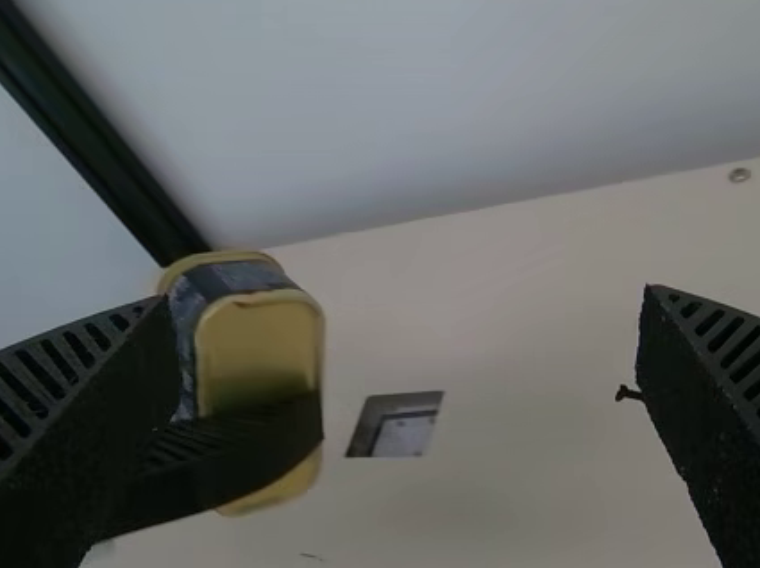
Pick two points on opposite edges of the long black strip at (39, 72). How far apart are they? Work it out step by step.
True span ~ 5.4 cm
Edge pixels: (13, 96), (56, 58)
Span in pixels = sqrt((56 - 13)**2 + (96 - 58)**2) = 57 px
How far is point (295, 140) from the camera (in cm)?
66.6
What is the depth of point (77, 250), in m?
0.86
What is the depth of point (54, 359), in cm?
9.8
